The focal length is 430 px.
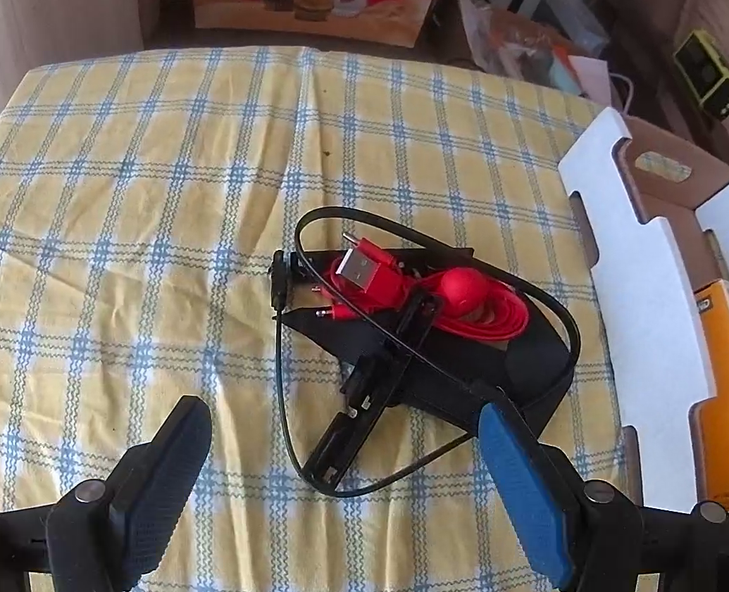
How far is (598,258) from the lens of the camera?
0.745 feet

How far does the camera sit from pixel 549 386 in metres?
0.174

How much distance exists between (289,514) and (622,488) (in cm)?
16.9

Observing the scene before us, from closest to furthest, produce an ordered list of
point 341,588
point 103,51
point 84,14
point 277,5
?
point 341,588
point 84,14
point 103,51
point 277,5

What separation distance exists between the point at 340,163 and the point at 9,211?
7.05 inches

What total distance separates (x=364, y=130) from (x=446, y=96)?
73 mm

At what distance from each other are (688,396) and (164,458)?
0.664 ft

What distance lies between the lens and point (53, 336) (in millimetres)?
150

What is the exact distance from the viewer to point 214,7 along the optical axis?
0.468 meters

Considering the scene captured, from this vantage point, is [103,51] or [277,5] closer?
[103,51]

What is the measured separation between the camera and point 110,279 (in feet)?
0.547

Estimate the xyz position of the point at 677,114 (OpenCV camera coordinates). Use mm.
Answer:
(516, -292, 528)

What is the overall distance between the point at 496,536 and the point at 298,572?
8.5cm

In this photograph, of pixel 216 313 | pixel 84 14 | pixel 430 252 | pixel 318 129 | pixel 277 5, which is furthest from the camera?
pixel 277 5

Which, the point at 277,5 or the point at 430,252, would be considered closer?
the point at 430,252

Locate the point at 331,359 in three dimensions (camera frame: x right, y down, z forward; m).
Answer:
(-0.013, 0.026, 0.177)

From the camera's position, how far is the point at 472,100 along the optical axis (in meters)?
0.271

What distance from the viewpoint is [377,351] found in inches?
6.73

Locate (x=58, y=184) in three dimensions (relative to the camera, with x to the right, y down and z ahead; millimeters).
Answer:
(-155, -57, 176)

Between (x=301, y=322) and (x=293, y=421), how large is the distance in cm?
4.1

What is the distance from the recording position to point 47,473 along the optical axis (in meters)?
0.129

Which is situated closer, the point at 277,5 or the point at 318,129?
the point at 318,129

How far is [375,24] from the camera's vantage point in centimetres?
53.5
